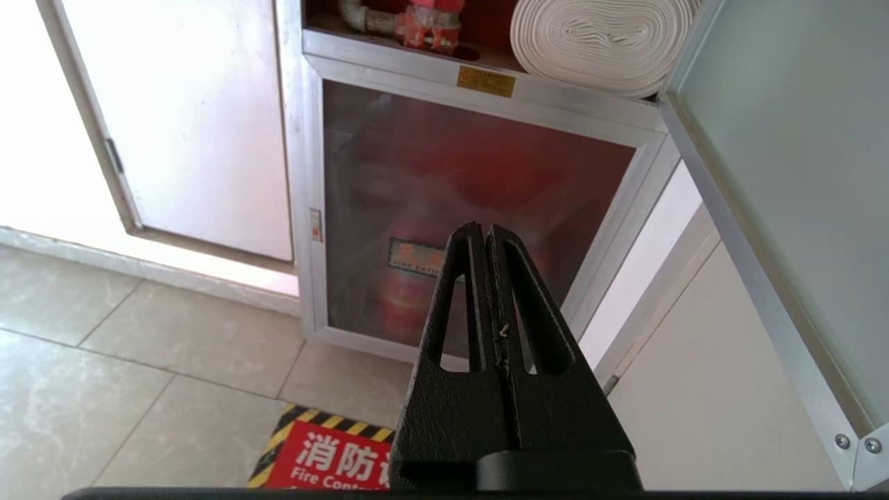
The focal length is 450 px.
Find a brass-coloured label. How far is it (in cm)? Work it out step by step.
Pixel: (483, 80)
Opposite edges: (458, 75), (513, 87)
Size in the image = √((513 - 458)² + (87 - 75)²) = 56 px
Actual size ≈ 9.2 cm
Distance = focal length · actual size / size in the image = 450 · 9.2 / 56 = 73.9 cm
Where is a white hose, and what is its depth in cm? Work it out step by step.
Pixel: (600, 44)
Opposite edges: (512, 48), (682, 48)
Size in the image = 682 - 512 = 170 px
Actual size ≈ 25.8 cm
Distance = focal length · actual size / size in the image = 450 · 25.8 / 170 = 68.3 cm
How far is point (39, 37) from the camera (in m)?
1.032
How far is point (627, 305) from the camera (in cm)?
85.5
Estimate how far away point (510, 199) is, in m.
0.873
